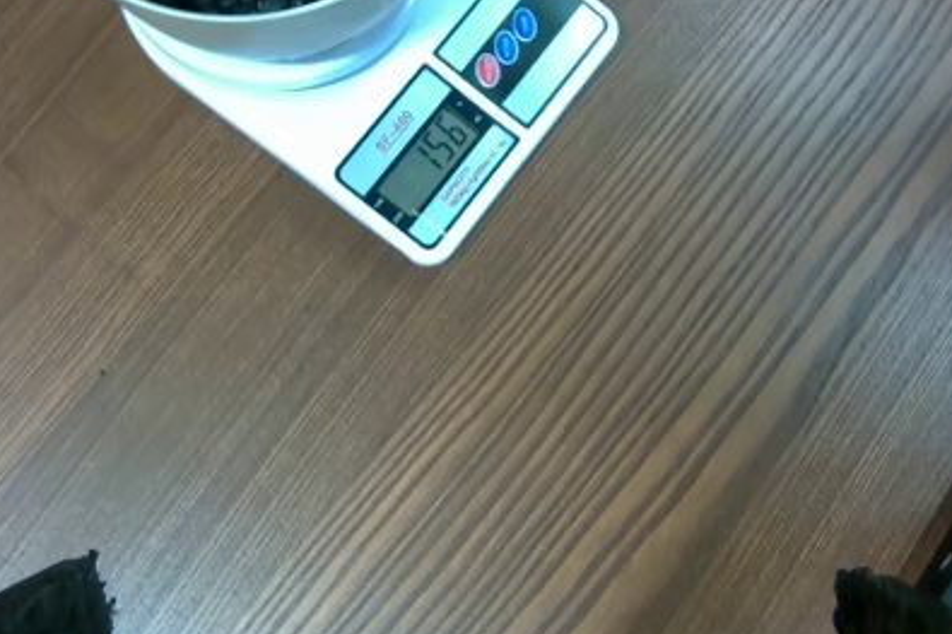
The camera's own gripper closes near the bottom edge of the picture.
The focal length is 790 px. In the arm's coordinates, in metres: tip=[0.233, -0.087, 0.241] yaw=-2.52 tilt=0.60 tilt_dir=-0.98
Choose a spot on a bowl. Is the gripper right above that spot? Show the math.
Bowl: at (355, 10)
Where the gripper would land: (472, 490)
Offset right in the image ≈ -0.046 m
Offset up in the image ≈ 0.176 m
Image right, in the arm's axes = (cos(yaw), sin(yaw)) = (cos(-2.52), sin(-2.52)) = (-0.813, -0.582)
Image up, in the arm's axes = (-sin(yaw), cos(yaw)) = (0.582, -0.813)
Move = offset right × image right + offset up × image up = -0.046 × (-0.813, -0.582) + 0.176 × (0.582, -0.813) = (0.140, -0.116) m
Goal = tip + move = (0.233, -0.087) + (0.140, -0.116) = (0.373, -0.203) m
Length of the move = √(0.140² + (-0.116)²) = 0.182 m
Lined up (within 0.02 m)? 0.182 ≥ 0.02, so no
